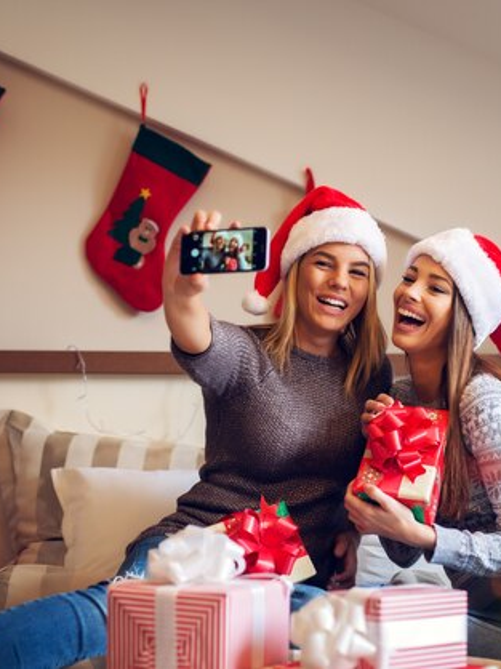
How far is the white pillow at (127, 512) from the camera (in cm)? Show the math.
Opposite edges: (52, 479), (199, 479)
Actual size ≈ 31.3 cm
Size in the image = 199 - 52 = 147 px
Focal length ≈ 1020 px
Distance = focal length × actual size / size in the image = 1020 × 31.3 / 147 = 217.2 cm
